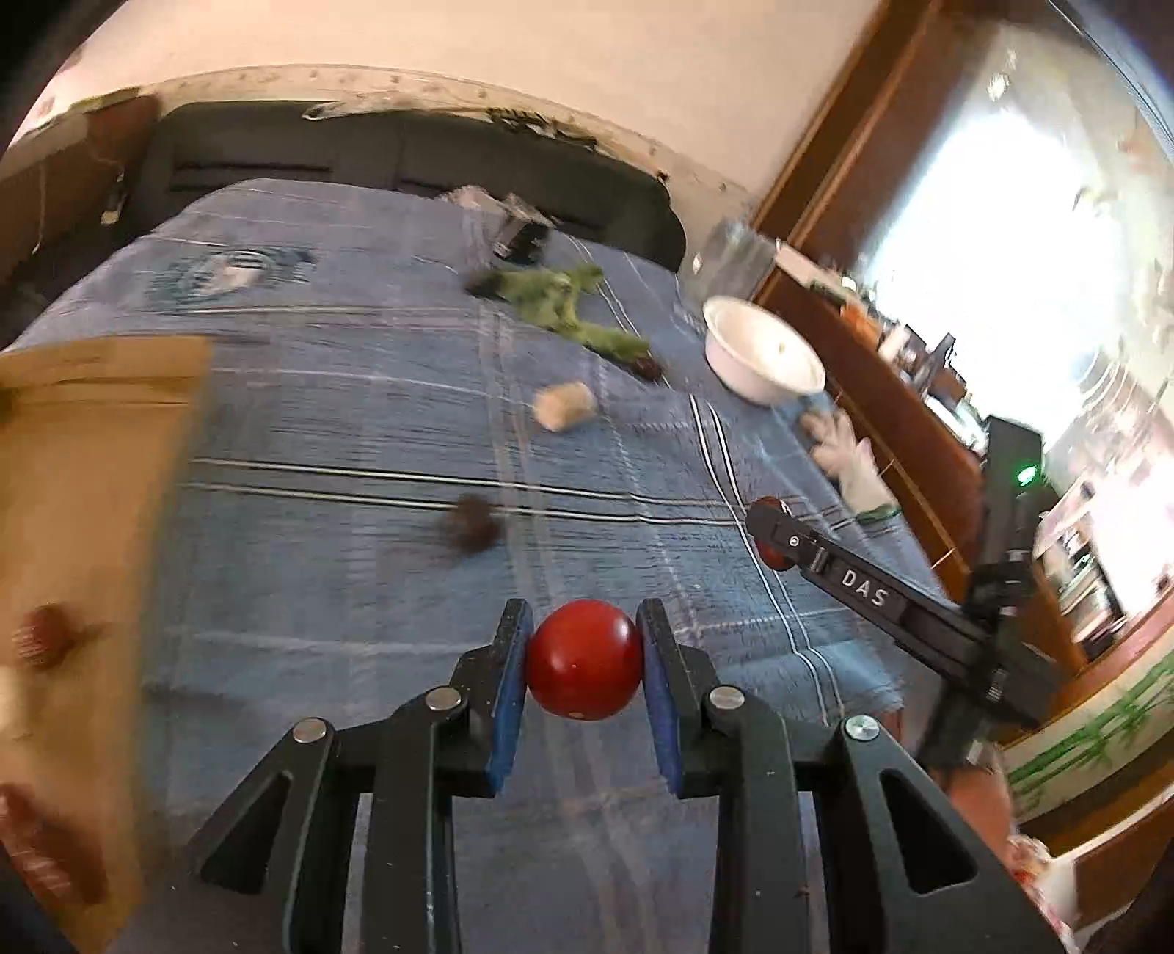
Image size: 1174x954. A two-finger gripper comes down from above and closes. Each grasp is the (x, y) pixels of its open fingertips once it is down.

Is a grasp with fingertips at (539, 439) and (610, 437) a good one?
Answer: No

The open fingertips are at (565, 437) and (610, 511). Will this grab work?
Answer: No

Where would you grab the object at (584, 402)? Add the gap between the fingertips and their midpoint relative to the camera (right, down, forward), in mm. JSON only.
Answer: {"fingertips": [[522, 418], [599, 412]], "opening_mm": 59, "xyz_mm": [-14, -50, 279]}

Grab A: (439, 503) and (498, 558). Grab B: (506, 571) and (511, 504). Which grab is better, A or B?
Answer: A

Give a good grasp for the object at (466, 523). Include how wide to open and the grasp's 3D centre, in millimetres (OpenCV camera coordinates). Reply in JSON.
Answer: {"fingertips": [[425, 511], [519, 545]], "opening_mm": 46, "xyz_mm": [-51, 15, 199]}

